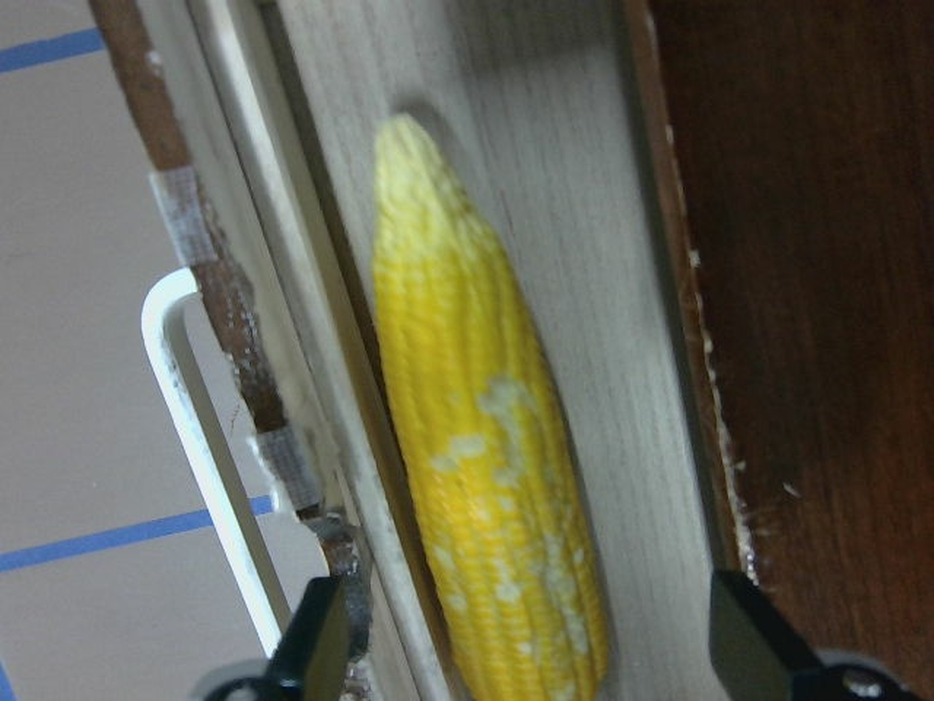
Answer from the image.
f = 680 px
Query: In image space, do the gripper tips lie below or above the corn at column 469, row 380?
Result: Below.
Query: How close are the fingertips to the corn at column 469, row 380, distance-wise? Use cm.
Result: 6 cm.
